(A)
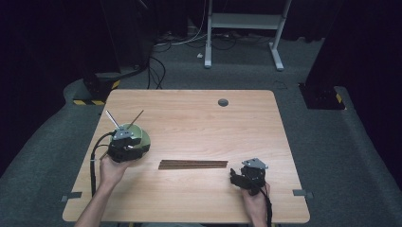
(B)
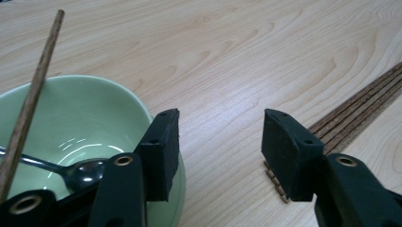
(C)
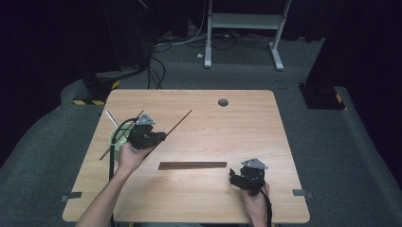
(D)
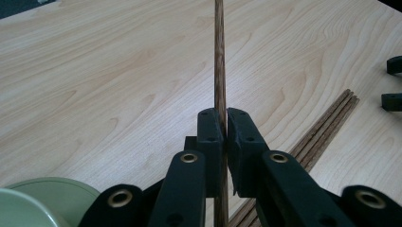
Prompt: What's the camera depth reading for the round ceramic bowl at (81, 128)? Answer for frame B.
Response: Around 17 cm

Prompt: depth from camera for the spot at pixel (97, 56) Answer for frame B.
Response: Around 25 cm

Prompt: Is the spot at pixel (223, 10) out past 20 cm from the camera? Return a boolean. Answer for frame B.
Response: True

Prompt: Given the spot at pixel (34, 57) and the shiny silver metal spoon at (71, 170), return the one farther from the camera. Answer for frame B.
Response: The spot at pixel (34, 57)

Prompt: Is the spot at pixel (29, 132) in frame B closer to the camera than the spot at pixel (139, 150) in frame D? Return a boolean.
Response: True

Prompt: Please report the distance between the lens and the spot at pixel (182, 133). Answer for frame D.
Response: Around 23 cm

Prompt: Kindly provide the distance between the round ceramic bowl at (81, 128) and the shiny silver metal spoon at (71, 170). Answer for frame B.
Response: Around 4 cm

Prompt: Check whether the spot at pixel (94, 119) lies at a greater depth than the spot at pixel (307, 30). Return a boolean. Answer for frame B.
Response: False

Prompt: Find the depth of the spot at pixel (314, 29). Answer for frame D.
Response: Around 33 cm

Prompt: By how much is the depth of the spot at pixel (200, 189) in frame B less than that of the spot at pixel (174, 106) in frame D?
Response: 7 cm

